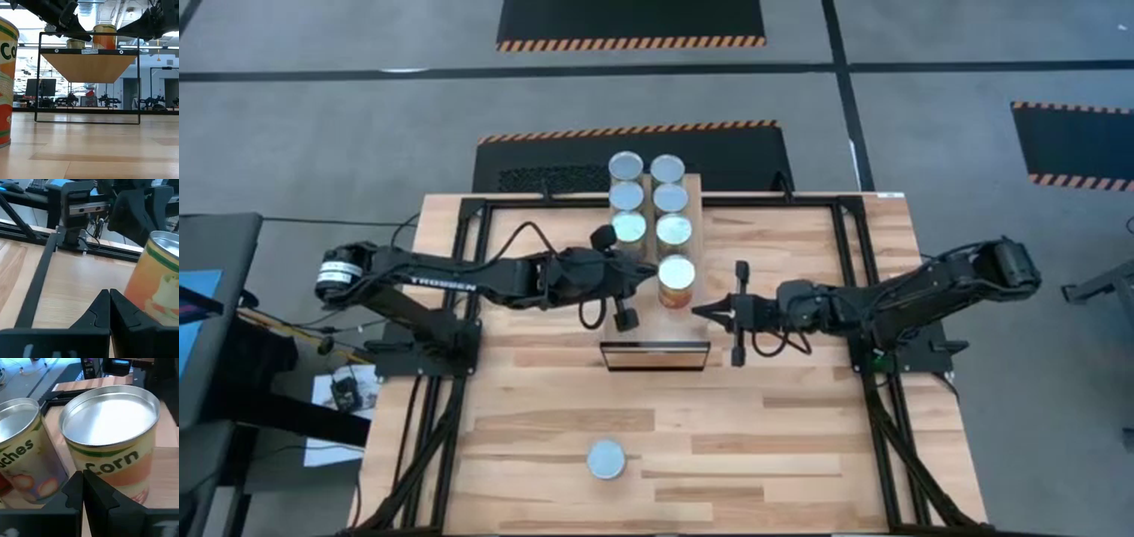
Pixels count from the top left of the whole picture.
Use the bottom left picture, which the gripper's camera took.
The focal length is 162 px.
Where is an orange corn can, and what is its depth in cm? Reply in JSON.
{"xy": [112, 432], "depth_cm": 10.1}
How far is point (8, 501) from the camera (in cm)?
20.2
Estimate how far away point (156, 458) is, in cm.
18.7
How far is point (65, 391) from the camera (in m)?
0.633
